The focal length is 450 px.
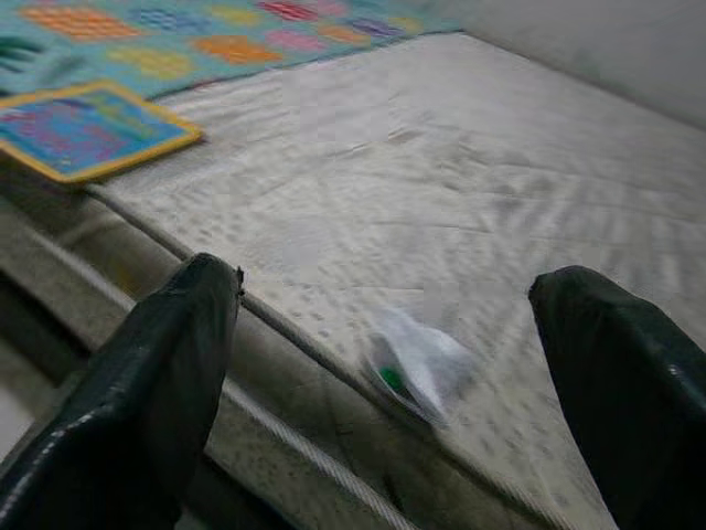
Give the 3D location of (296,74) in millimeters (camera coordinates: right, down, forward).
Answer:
(-95, -325, 777)

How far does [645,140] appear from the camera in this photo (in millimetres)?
985

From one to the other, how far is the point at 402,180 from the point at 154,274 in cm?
31.9

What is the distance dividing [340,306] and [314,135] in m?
0.316

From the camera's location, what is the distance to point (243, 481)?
43.8 centimetres

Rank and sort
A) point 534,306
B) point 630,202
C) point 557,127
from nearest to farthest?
point 534,306
point 630,202
point 557,127

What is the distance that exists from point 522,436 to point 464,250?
0.213m

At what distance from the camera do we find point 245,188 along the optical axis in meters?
0.476

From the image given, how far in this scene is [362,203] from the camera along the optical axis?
1.653 ft

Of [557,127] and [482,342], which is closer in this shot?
[482,342]

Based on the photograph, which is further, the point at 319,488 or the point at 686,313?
the point at 686,313

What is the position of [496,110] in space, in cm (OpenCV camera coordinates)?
(28.8, -29.9, 88.4)

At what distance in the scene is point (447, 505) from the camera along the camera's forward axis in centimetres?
29.6

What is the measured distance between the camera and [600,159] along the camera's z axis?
82.3 centimetres

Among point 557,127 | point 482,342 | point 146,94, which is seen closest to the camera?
point 482,342

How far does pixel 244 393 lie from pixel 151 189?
8.78 inches

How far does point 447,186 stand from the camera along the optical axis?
1.924ft

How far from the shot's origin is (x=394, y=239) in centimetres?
46.7

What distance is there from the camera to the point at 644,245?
599 mm

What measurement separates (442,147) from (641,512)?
65.8cm

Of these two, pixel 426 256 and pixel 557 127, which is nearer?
pixel 426 256

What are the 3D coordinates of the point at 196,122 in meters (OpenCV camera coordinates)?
(-0.194, -0.176, 0.565)

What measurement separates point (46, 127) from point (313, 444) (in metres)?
0.410
